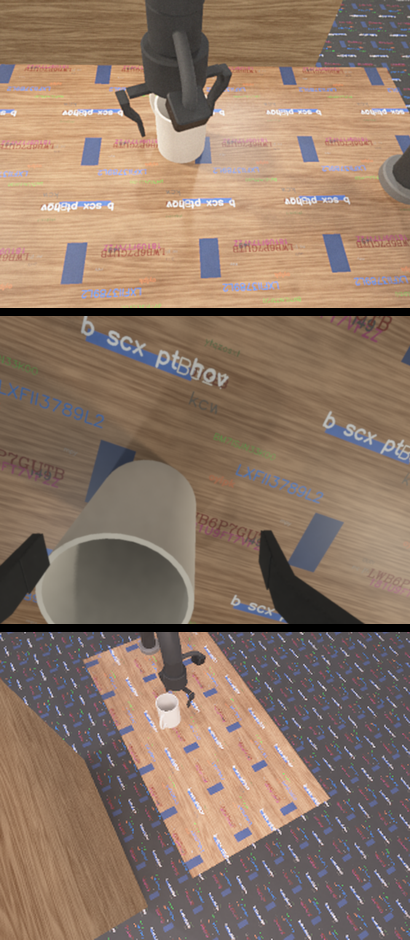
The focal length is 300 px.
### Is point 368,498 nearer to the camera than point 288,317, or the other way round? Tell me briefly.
Point 288,317, I think.

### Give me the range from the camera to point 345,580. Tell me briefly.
Somewhere near 28.6 centimetres.

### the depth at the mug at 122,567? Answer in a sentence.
I'd say 23.0 centimetres.

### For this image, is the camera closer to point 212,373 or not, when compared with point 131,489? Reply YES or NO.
NO

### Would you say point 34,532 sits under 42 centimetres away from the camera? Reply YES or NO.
YES

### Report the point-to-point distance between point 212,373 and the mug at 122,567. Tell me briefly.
Close to 16.2 centimetres.

